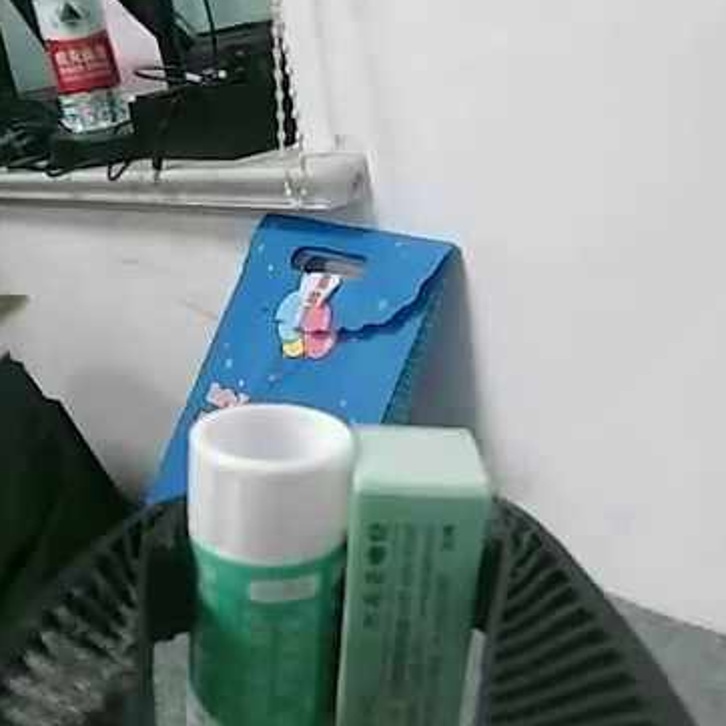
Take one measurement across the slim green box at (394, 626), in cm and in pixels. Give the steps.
Physical span ~ 1.7 cm
Endpoints: (343, 623), (471, 632)
Span in the image = sqrt((471 - 343)**2 + (632 - 623)**2) = 128 px
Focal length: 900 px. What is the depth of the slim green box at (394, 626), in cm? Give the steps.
Distance from the camera = focal length * physical span / span in the image = 900 * 1.7 / 128 = 12.0 cm
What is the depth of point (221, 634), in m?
0.116
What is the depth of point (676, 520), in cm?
50.2
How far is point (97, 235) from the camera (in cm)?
94.9
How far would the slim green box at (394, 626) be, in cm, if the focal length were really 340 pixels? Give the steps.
Distance from the camera = focal length * physical span / span in the image = 340 * 1.7 / 128 = 4.5 cm
